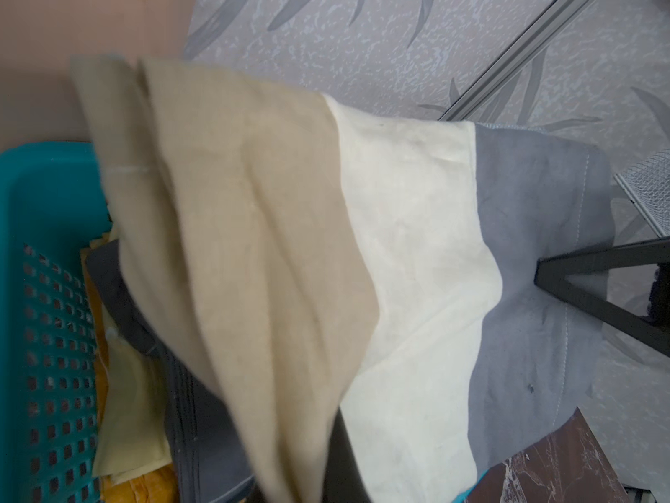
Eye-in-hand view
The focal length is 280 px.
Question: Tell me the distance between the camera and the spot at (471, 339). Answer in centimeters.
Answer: 16.7 cm

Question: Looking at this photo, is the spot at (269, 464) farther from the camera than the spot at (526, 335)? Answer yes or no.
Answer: no

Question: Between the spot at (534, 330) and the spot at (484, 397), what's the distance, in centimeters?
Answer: 5.6 cm

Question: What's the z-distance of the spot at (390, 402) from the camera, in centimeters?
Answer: 12.3 cm

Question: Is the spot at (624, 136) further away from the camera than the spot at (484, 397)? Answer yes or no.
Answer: yes

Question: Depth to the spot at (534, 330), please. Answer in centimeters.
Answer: 19.7 cm

